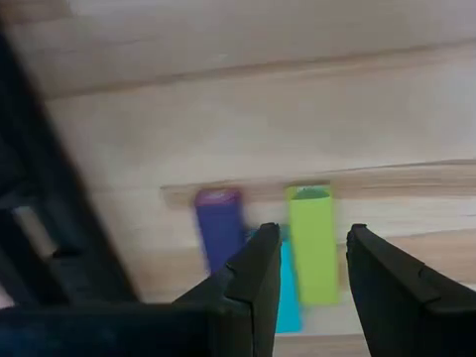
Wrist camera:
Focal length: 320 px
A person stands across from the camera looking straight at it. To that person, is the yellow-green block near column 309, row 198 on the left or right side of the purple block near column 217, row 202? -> left
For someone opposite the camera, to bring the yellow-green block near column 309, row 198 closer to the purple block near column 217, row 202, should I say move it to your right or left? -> right
